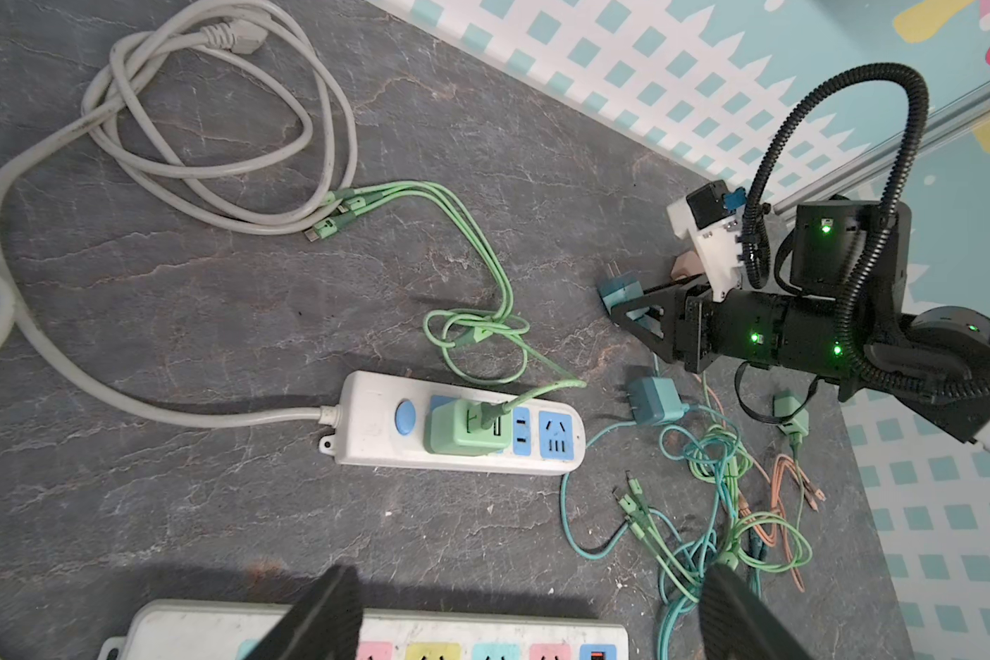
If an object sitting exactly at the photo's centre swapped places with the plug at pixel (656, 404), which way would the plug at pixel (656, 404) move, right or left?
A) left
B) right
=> A
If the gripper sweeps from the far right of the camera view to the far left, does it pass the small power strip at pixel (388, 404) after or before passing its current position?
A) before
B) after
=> B
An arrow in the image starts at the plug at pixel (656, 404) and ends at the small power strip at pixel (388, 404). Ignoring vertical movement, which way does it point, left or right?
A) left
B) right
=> A
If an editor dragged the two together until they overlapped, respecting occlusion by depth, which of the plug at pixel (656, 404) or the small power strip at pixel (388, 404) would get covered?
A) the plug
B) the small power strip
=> A
